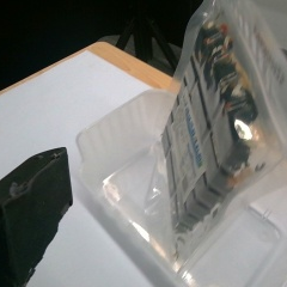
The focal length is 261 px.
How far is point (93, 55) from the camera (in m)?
0.54
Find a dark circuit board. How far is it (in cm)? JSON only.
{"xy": [222, 120], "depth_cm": 17.1}
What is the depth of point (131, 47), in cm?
171.0
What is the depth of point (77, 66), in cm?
51.4
